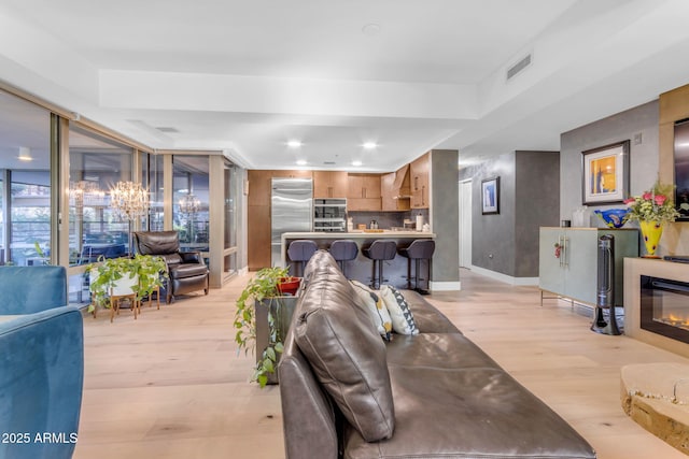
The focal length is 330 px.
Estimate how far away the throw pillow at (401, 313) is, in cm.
210.4
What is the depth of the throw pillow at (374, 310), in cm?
202.6
